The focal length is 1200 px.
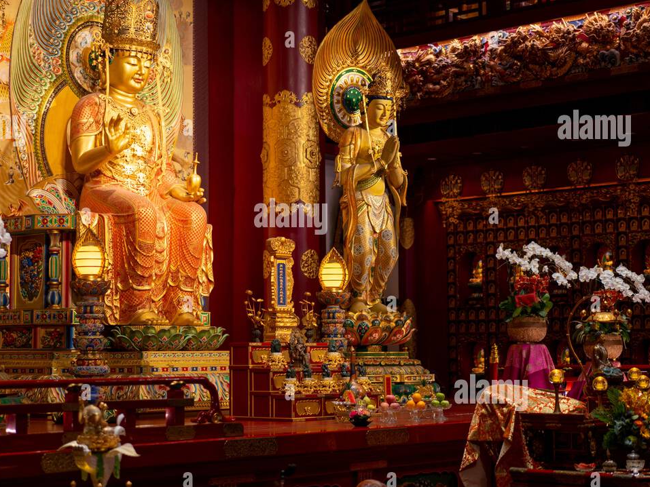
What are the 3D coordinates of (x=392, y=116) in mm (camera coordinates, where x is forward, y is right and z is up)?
(8717, 488, 925)

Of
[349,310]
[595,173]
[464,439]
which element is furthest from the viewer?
[595,173]

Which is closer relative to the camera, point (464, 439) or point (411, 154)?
point (464, 439)

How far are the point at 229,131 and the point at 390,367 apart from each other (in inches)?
105

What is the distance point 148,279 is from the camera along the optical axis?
761cm

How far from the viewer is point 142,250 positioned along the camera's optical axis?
24.7 feet

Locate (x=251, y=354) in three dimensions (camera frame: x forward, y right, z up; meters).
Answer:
(7.37, -0.45, -0.68)

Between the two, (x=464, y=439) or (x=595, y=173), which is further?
(x=595, y=173)

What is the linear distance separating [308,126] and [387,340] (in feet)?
6.14

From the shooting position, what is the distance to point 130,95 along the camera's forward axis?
8048mm

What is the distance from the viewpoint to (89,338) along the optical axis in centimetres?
629

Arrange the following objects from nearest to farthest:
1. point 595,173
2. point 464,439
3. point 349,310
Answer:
point 464,439, point 349,310, point 595,173

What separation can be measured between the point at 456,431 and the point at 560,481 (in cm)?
210

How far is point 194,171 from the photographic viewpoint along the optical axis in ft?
26.7

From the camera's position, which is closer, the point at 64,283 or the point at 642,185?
the point at 64,283

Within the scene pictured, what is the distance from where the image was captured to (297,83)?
30.1 ft

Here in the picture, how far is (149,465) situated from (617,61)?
5885 millimetres

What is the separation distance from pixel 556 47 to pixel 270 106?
229cm

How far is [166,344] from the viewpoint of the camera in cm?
713

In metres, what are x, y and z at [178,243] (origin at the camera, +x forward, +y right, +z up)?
(7.84, -0.96, 0.00)

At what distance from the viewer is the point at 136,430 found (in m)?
4.70

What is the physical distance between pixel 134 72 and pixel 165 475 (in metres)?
3.98

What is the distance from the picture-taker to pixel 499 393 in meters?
4.82
